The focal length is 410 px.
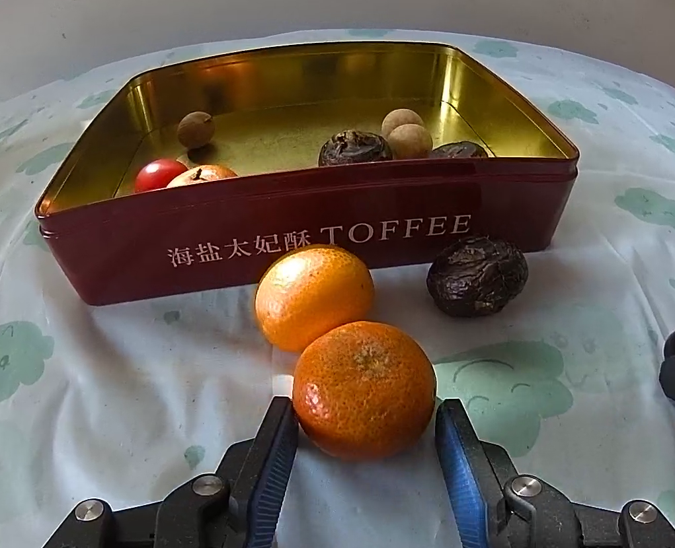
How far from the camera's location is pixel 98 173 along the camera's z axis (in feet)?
0.65

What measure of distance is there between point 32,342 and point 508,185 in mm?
221

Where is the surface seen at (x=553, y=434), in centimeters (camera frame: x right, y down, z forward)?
(7.4, 5.5, 11.8)

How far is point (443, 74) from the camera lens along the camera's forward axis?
0.28 metres

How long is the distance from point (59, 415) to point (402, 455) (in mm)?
131

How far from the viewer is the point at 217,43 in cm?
45.5

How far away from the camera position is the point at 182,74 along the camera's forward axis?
0.26 m

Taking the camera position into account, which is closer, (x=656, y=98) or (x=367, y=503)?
(x=367, y=503)

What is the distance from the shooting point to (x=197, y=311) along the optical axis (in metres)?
0.16

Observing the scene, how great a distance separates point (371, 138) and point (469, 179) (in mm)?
72

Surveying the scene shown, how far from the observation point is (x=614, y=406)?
0.401ft

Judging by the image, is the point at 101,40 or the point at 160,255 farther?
the point at 101,40

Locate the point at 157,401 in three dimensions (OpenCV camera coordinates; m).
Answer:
(-0.066, 0.045, 0.132)

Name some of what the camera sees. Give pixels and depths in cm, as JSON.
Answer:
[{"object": "red toffee tin", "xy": [310, 232], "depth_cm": 15.4}, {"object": "desk", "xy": [31, 417], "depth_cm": 12.4}]

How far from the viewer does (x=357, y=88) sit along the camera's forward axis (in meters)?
0.29

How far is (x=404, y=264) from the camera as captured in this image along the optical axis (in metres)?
0.17

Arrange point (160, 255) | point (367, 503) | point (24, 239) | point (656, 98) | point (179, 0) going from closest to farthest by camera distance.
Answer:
1. point (367, 503)
2. point (160, 255)
3. point (24, 239)
4. point (656, 98)
5. point (179, 0)

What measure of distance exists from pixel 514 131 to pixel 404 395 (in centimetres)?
17.6
